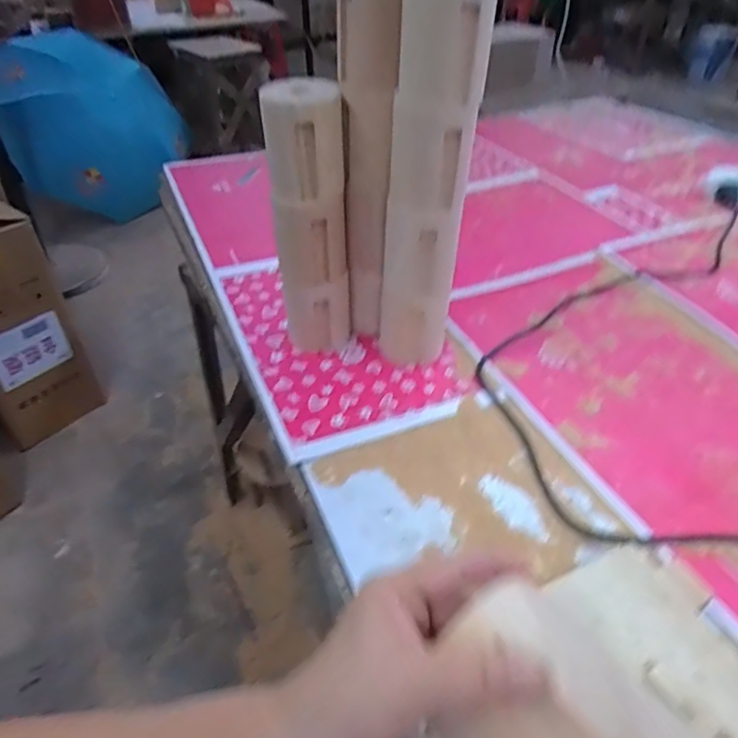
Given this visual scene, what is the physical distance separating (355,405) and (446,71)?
346 millimetres

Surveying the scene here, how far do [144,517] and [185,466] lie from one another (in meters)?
0.158

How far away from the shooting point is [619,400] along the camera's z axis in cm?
64.9

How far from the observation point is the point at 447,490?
1.806ft

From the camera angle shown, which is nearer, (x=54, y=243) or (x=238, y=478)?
(x=238, y=478)

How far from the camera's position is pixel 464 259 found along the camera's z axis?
0.870m

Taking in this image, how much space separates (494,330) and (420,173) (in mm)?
269

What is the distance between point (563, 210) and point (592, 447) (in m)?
0.600

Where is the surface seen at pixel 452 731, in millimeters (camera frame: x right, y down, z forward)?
(33, 142, 222)

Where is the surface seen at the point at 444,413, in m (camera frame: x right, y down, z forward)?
(0.084, 0.049, 0.632)

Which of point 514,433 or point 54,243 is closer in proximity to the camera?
point 514,433

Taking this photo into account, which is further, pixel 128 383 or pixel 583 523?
pixel 128 383

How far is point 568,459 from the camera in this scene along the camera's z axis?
0.579 m

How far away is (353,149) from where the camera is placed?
61.6cm

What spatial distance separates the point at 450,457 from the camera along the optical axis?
57.8cm

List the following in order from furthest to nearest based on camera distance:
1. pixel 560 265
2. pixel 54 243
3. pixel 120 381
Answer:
1. pixel 54 243
2. pixel 120 381
3. pixel 560 265

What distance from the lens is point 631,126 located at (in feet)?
4.674

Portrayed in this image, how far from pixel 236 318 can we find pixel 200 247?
0.742 feet

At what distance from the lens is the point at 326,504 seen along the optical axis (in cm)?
54.3

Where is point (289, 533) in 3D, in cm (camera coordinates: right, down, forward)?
(-18.0, 37.4, 128.8)

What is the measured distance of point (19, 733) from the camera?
269 mm

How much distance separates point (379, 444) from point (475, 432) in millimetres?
102

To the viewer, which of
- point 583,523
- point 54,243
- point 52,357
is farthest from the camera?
point 54,243
